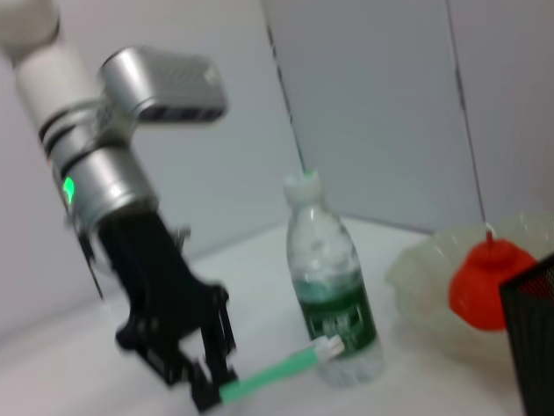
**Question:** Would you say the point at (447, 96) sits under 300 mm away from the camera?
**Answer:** no

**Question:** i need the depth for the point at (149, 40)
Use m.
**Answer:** ~0.835 m

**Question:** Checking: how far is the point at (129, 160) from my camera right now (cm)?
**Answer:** ~41.0 cm

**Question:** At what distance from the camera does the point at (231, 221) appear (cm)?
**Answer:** ~93.8 cm

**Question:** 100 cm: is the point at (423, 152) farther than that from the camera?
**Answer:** no

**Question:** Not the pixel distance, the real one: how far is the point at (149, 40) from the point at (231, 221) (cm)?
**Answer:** ~32.4 cm

